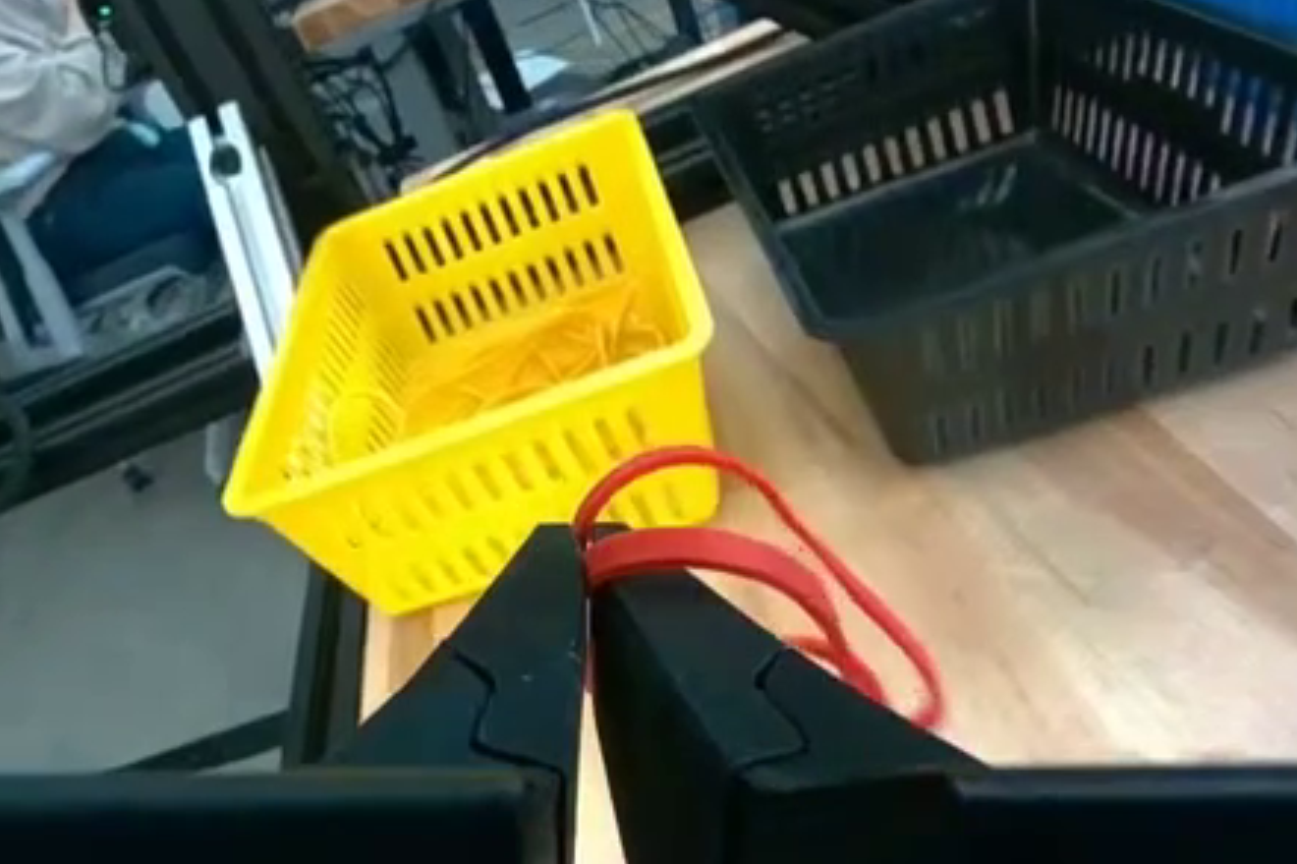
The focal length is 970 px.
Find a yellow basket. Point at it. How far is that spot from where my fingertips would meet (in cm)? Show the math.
Where the fingertips would meet: at (604, 578), depth ≈ 10.9 cm
Yellow basket: at (499, 331), depth ≈ 33.1 cm
Ahead = object depth - fingertip depth = 33.1 - 10.9 = 22.2 cm
Right of the fingertips ≈ -1.4 cm
Down from the fingertips ≈ -4.7 cm
Straight-line distance = √(ahead² + right² + down²) = √(22.2² + (-1.4)² + (-4.7)²) = 22.7 cm
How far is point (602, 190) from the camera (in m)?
0.311
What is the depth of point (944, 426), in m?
0.203
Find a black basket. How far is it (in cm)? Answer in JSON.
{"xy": [1062, 181], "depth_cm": 27.5}
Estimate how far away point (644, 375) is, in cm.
18.9
